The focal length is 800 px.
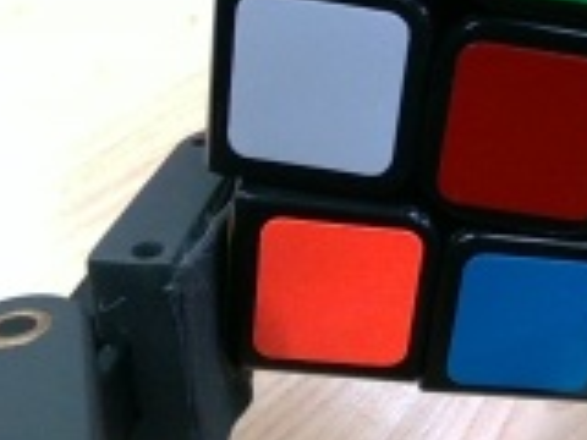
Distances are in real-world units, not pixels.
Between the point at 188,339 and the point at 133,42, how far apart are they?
288 mm

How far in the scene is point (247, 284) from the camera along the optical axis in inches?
3.38

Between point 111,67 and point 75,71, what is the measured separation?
1.4cm

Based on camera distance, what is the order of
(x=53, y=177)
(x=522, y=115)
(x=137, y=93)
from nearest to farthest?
(x=522, y=115), (x=53, y=177), (x=137, y=93)

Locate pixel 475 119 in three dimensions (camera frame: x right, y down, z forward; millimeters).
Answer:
(17, -10, 74)

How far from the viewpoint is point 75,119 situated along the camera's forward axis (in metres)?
0.311

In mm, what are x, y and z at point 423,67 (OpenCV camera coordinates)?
(12, -14, 73)

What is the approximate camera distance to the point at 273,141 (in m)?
0.079

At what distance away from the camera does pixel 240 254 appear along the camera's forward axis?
8.4cm

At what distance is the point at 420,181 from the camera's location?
0.079m

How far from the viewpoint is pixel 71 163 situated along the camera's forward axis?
11.50 inches

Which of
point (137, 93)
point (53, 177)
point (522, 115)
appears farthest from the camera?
point (137, 93)

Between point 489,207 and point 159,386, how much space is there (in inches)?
1.43

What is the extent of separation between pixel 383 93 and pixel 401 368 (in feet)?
0.102

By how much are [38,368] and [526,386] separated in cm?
5.0

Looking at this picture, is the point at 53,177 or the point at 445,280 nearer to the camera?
the point at 445,280

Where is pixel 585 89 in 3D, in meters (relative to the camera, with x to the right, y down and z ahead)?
(0.027, -0.012, 0.071)

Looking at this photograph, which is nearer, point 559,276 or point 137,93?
point 559,276

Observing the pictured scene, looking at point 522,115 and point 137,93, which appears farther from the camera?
point 137,93

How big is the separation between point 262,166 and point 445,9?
0.079ft

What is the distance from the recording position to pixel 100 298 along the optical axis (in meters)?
0.079

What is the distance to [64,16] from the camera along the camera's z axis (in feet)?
1.198

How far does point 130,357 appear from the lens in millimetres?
79
